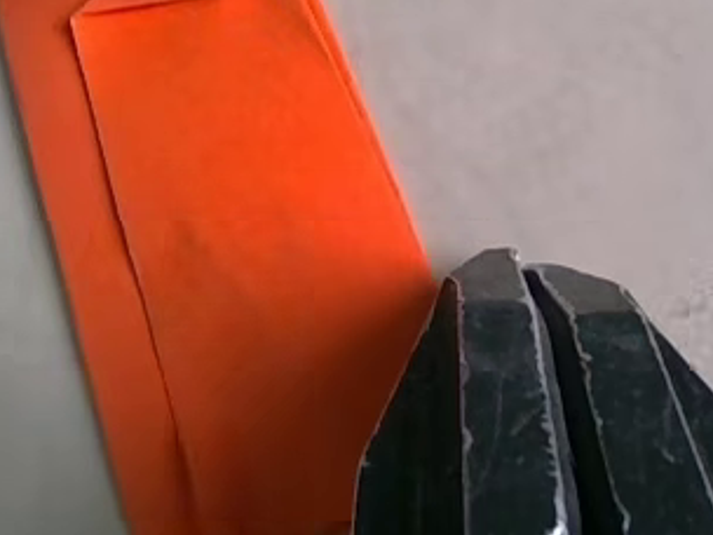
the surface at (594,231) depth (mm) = 108
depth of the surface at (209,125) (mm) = 118
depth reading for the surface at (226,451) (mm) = 99
